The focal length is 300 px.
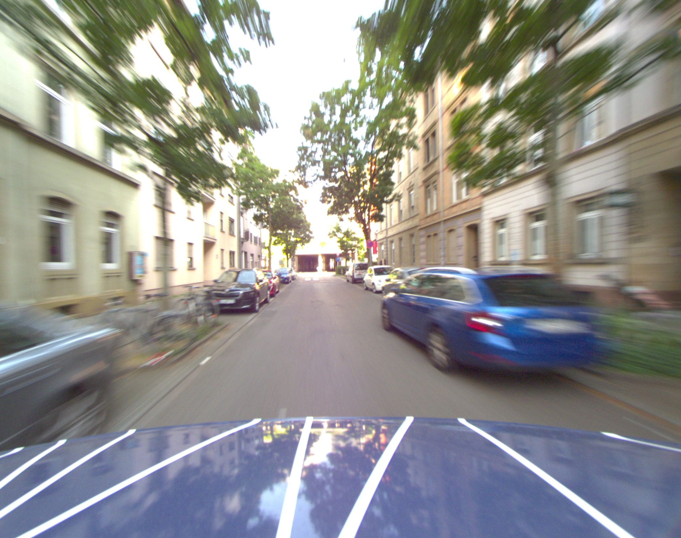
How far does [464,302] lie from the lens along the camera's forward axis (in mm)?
3940

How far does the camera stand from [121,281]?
960 centimetres

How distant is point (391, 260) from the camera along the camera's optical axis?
31924 millimetres

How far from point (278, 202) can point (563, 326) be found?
1857 cm

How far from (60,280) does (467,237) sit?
17288mm

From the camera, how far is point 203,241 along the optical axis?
58.0ft

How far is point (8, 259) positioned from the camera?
5.63 metres

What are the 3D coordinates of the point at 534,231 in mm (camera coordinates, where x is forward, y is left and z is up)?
(12188, -7317, 1439)

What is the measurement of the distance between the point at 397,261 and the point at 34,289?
26345mm

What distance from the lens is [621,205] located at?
814cm

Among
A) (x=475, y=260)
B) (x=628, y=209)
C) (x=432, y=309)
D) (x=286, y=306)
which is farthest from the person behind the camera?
(x=475, y=260)

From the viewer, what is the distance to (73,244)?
755 centimetres

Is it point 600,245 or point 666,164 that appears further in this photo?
point 600,245

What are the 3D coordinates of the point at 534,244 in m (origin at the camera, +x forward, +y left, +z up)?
(12.23, -7.35, 0.92)

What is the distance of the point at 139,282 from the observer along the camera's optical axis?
10.2 meters

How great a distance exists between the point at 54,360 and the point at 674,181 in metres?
12.0

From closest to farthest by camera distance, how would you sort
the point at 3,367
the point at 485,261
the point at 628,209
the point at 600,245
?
the point at 3,367
the point at 628,209
the point at 600,245
the point at 485,261

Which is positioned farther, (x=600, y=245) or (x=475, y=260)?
(x=475, y=260)

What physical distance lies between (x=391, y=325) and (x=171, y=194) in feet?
18.0

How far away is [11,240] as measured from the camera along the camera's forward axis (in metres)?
5.69

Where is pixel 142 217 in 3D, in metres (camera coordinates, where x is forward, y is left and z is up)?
(10.90, 7.85, 2.01)

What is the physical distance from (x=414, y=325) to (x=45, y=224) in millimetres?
9280

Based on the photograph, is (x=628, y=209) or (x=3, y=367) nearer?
(x=3, y=367)
